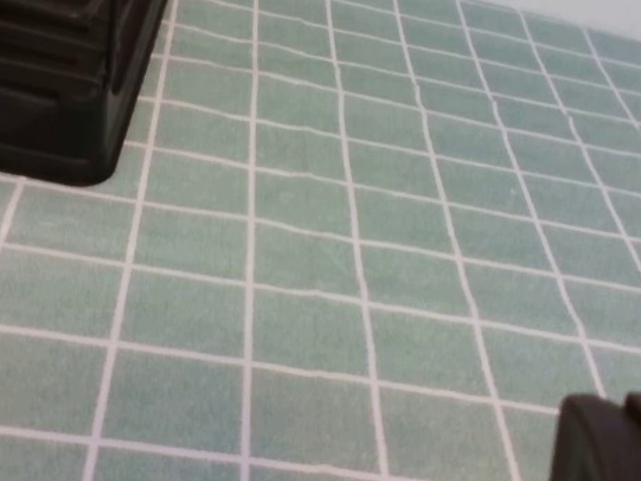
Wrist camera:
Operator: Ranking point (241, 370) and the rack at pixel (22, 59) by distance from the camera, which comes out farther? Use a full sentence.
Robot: From the camera's viewpoint, the farther of point (241, 370) and the rack at pixel (22, 59) is the rack at pixel (22, 59).
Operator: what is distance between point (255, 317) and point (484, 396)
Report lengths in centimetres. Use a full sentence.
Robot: In the real scene, point (255, 317) and point (484, 396) are separated by 8.3 cm, point to point.
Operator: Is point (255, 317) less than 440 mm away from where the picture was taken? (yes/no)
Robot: yes
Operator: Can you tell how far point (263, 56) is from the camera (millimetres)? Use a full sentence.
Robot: Point (263, 56) lies at roughly 406 mm from the camera.
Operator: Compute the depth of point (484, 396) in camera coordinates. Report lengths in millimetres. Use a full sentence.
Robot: The distance between the lens and point (484, 396) is 292 mm.
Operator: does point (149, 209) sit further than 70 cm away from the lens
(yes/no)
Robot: no
